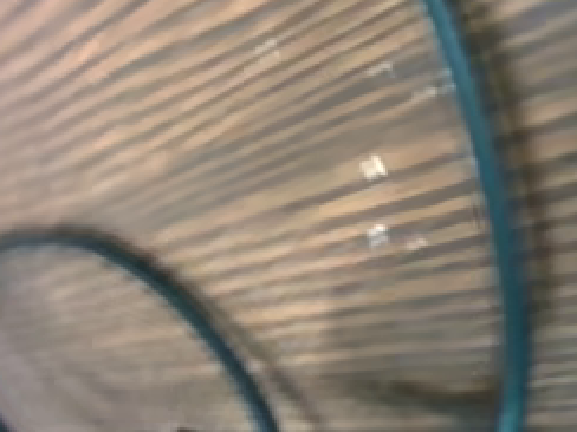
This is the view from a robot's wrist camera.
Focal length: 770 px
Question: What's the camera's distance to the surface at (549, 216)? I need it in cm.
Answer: 9.4 cm

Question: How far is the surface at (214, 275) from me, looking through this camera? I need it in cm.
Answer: 14.8 cm

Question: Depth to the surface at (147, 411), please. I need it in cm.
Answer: 18.7 cm

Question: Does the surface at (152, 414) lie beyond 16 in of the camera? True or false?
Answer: false

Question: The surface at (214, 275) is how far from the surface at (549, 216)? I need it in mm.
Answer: 72 mm

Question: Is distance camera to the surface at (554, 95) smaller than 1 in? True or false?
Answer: false

